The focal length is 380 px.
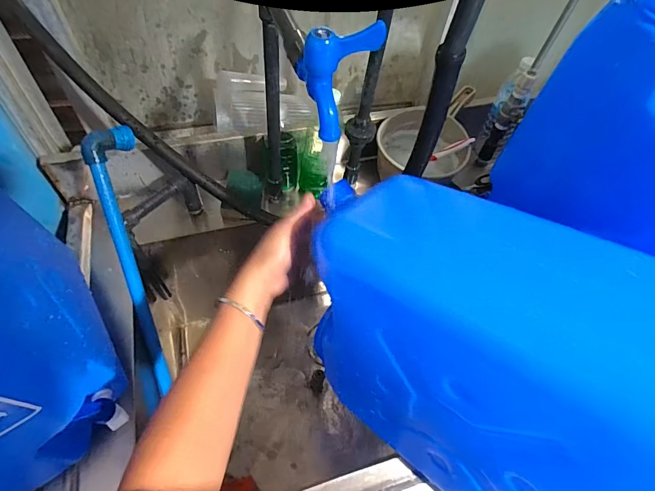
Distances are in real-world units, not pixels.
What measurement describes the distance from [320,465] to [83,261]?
61.7 centimetres

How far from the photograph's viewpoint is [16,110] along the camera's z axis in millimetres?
591

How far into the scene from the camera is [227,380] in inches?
14.30

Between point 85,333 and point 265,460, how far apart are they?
0.516m

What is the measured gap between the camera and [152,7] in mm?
613

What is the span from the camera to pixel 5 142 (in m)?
0.588

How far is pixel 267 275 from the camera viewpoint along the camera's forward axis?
410 millimetres

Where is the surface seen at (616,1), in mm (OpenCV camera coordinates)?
(312, -264, 407)

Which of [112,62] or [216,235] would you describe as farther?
[216,235]

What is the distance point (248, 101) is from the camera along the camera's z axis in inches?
27.17

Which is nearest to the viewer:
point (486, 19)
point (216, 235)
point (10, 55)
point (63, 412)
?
point (63, 412)

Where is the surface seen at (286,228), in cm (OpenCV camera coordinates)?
(-4.5, -1.9, 41.4)

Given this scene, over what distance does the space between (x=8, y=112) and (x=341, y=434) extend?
0.847 m

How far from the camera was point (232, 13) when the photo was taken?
25.65 inches

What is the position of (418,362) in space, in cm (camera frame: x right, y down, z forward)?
(8.3, 10.7, 34.4)

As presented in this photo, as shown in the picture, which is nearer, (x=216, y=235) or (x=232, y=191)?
(x=232, y=191)

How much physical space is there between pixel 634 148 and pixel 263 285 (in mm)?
409

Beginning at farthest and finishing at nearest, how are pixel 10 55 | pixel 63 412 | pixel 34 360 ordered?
pixel 10 55, pixel 63 412, pixel 34 360

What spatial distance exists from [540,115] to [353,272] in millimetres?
347

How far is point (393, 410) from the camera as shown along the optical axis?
0.426m

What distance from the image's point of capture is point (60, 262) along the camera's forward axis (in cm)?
49.4

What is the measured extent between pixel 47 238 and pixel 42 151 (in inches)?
9.02
